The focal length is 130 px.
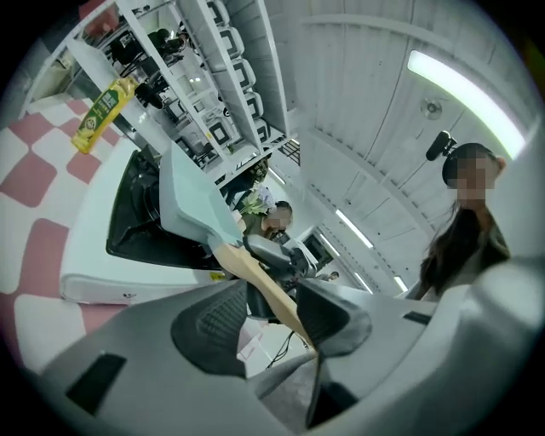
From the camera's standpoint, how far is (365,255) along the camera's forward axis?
3.414 metres

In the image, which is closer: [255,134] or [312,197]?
[255,134]

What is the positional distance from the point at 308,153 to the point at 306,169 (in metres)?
0.553

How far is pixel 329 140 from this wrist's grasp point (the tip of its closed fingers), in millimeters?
2635

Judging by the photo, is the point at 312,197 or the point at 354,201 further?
the point at 312,197

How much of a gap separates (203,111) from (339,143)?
5570mm

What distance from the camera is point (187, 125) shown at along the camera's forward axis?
332.4 centimetres

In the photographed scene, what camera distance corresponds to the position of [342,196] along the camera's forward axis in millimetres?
2957

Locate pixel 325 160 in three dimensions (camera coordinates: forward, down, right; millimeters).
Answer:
(2638, -1311, 1193)

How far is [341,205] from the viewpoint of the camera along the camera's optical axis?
3.234 metres

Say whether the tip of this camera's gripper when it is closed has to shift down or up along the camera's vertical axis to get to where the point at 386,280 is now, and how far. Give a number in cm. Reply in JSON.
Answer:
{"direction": "down", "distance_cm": 184.9}

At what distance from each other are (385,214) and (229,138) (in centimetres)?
287.3

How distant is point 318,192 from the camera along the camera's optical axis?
384.2cm

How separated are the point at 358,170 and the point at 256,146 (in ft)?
6.141

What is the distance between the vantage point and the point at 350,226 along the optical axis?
260.0cm

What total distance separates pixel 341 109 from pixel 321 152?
44.93 inches

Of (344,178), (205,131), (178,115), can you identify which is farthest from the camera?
(178,115)

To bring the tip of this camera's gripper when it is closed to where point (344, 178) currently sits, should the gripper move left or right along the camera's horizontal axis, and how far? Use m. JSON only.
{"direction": "right", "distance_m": 1.534}

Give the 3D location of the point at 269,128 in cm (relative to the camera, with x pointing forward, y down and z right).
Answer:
(141.3, -113.1, -4.0)

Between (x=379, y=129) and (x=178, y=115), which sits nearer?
(x=379, y=129)

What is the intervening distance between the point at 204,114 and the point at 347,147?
5434 mm

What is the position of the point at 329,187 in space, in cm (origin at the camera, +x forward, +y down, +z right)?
(320.9, -82.1, 152.2)

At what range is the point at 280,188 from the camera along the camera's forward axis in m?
4.901

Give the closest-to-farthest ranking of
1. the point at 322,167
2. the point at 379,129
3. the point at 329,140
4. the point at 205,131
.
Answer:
the point at 205,131
the point at 379,129
the point at 329,140
the point at 322,167

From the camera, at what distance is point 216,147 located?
1.070 metres

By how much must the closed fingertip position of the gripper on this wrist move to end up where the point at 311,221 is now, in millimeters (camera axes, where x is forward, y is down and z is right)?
(4420, 66, 1381)

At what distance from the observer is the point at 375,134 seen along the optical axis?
131.0cm
